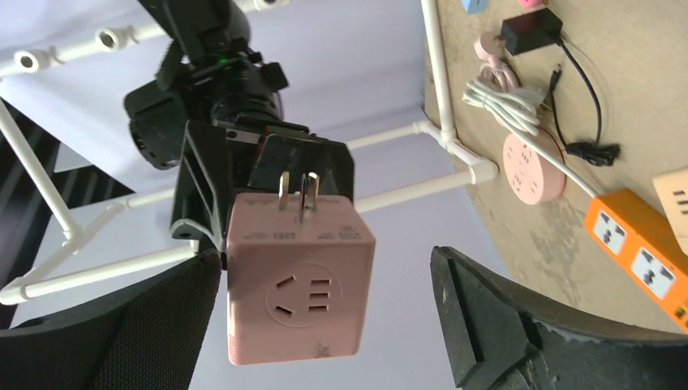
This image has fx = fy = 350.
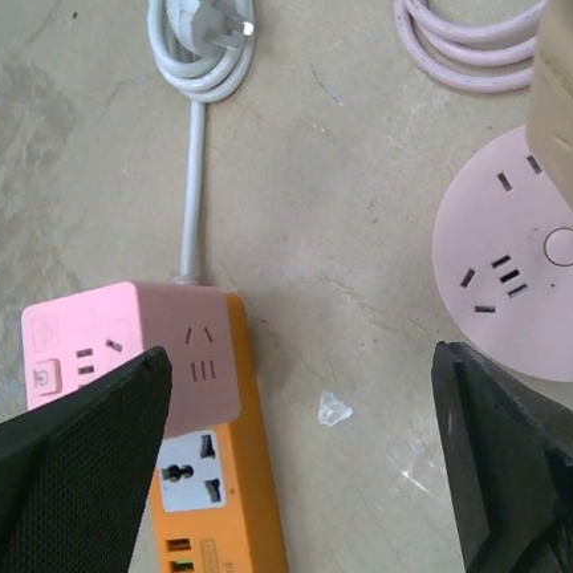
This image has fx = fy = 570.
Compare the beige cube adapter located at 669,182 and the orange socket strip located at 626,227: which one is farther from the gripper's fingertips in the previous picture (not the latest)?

the orange socket strip

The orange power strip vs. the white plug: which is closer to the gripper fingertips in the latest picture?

the orange power strip

